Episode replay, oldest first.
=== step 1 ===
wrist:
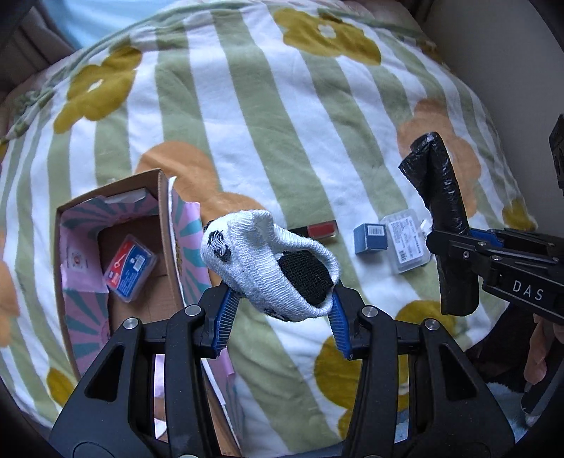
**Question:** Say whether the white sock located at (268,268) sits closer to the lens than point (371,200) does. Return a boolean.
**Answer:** True

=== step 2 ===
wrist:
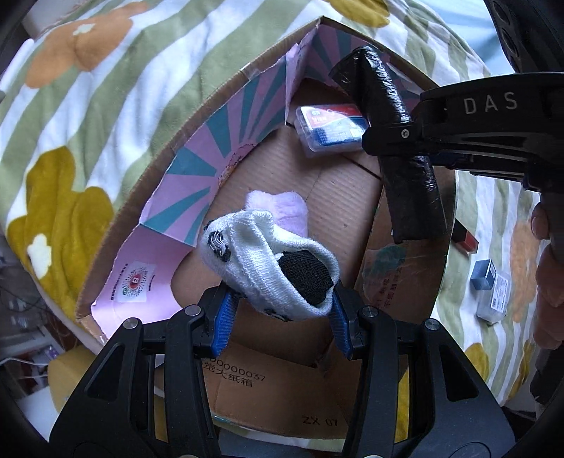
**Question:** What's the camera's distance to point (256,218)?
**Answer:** Approx. 8.7 centimetres.

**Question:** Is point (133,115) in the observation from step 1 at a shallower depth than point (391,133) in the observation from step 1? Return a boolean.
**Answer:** True

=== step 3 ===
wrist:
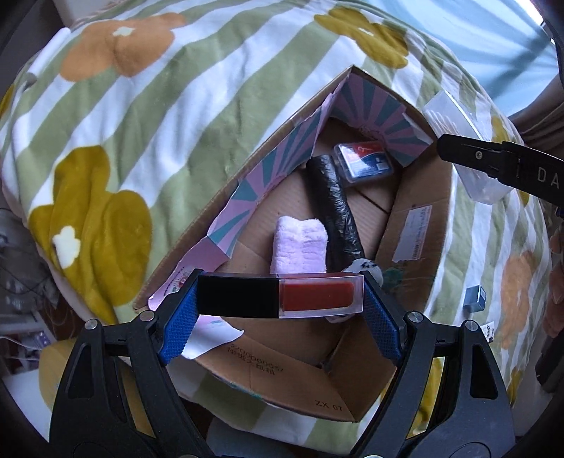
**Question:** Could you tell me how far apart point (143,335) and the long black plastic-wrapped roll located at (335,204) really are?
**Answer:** Approx. 23.7 centimetres.

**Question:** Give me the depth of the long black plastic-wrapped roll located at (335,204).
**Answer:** Approx. 25.6 centimetres.

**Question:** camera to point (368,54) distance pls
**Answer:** Approx. 34.8 centimetres.

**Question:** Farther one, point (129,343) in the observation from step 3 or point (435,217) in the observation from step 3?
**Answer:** Point (435,217) in the observation from step 3.

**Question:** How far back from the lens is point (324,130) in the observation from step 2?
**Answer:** Approx. 21.0 centimetres.

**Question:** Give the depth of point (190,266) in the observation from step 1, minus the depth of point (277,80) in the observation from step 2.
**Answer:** 7.6 centimetres.

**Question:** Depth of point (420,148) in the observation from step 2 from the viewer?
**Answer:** Approx. 9.3 centimetres.

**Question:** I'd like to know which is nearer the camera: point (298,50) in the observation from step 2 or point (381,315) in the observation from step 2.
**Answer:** Point (381,315) in the observation from step 2.

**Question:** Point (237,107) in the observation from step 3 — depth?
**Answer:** Approx. 27.0 centimetres.

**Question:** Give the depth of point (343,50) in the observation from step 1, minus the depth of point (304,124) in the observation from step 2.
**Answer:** 17.0 centimetres.

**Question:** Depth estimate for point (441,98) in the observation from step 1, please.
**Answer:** Approx. 41.7 centimetres.

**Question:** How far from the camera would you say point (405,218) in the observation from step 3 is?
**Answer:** Approx. 24.3 centimetres.

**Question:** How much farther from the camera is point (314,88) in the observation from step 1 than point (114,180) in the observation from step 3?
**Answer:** 10.7 centimetres.

